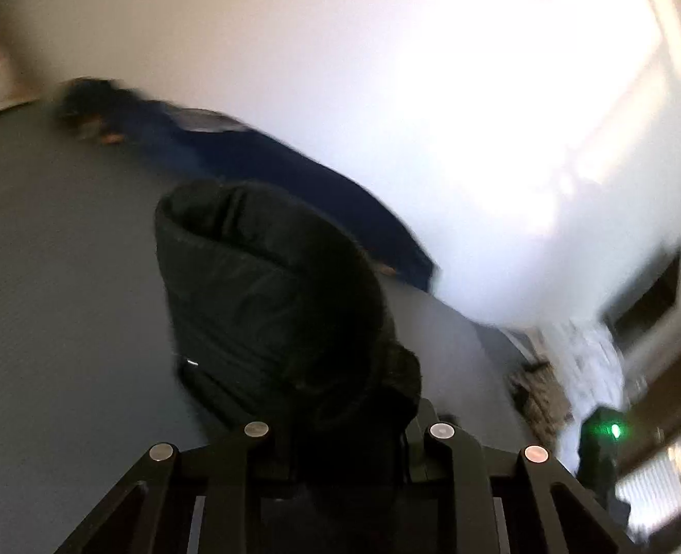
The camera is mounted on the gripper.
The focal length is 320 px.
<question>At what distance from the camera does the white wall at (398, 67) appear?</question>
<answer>It's 44.4 centimetres away.</answer>
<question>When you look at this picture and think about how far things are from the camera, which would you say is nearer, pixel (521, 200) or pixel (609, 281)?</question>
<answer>It looks like pixel (521, 200) is nearer.</answer>
